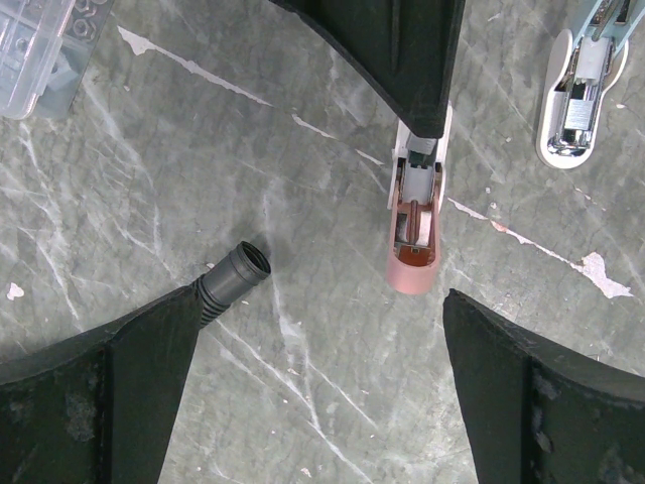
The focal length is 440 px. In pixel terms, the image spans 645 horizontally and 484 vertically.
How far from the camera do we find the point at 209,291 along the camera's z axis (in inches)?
9.60

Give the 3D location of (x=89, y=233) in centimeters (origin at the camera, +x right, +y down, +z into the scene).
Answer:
(-14.6, -0.5, 27.6)

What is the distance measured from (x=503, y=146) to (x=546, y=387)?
187mm

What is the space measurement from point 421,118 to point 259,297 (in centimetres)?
14.2

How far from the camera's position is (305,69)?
243 millimetres

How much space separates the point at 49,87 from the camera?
261mm

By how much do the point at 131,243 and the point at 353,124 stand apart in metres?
0.154

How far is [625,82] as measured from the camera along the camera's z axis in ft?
0.722

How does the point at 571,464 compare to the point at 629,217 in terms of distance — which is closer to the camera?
the point at 571,464

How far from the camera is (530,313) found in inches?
9.58

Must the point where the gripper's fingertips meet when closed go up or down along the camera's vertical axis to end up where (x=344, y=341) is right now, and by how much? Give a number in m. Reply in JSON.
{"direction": "down", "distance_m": 0.041}

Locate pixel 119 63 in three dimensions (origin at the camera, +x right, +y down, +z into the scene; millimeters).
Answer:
(-119, -105, 258)

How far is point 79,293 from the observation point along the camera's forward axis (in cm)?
28.3

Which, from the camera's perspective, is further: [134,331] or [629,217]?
[629,217]

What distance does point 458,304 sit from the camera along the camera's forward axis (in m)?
0.131

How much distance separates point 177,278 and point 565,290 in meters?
0.229

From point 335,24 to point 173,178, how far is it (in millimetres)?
139

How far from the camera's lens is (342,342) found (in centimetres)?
26.2

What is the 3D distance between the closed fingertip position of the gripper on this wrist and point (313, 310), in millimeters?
115

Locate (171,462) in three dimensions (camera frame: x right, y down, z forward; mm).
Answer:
(-100, 147, 291)

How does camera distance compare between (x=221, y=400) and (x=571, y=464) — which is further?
(x=221, y=400)

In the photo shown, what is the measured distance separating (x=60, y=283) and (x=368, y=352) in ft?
0.659

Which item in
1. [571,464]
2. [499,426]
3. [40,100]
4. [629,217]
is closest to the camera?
[571,464]

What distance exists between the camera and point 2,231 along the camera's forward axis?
0.933 feet

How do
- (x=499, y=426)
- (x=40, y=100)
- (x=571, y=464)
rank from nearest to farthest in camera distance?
(x=571, y=464), (x=499, y=426), (x=40, y=100)

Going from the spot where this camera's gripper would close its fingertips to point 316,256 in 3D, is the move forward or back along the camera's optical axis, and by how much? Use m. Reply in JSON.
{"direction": "forward", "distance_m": 0.107}

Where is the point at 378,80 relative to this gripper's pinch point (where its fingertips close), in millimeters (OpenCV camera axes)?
(25, -87, 34)
